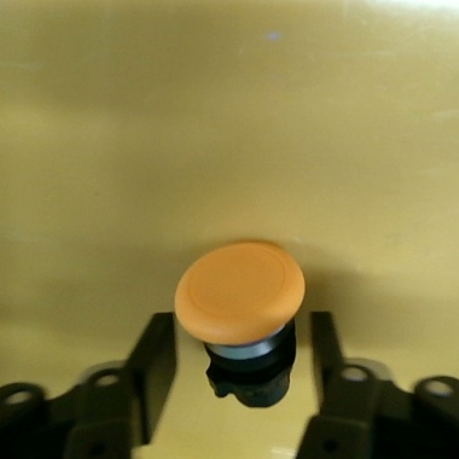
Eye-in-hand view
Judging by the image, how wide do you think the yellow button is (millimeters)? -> roughly 37 mm
